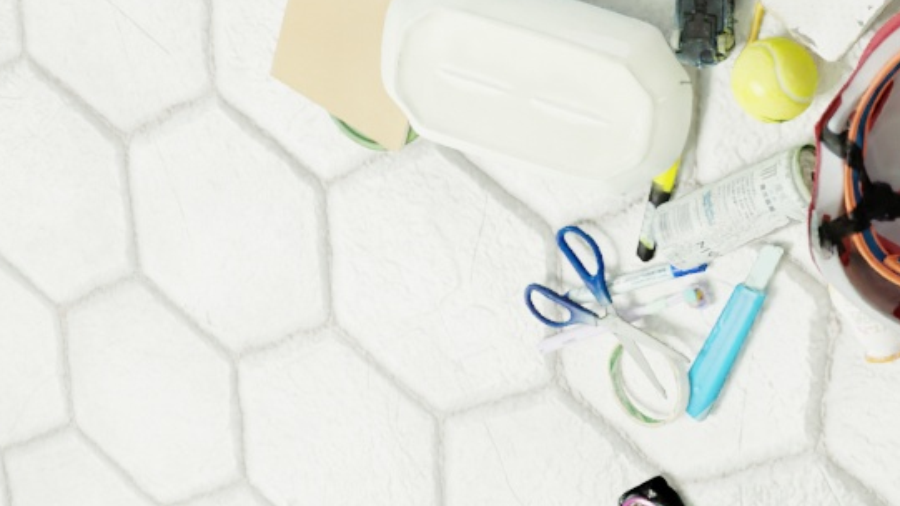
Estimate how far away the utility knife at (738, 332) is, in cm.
126.6
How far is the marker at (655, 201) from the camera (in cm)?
126.3
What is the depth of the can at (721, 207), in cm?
120.1
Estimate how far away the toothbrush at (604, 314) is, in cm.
131.9
